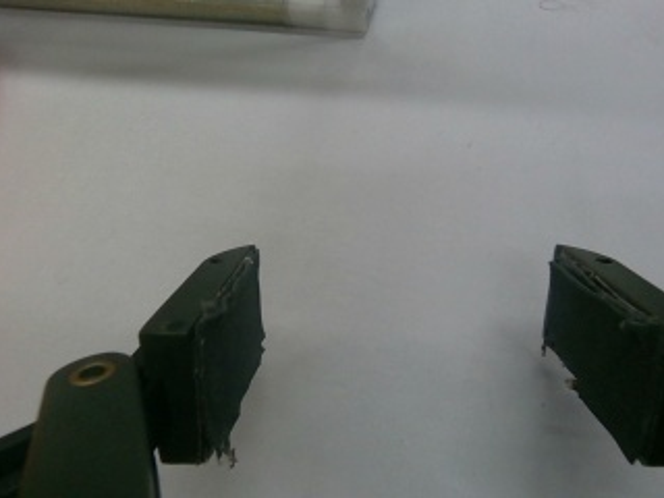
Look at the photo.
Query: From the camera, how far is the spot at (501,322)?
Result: 12.2 centimetres
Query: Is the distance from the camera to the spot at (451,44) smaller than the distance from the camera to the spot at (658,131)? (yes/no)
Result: no
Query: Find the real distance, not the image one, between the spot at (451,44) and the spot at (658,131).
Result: 8.9 centimetres
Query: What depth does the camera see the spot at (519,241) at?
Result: 13.5 centimetres
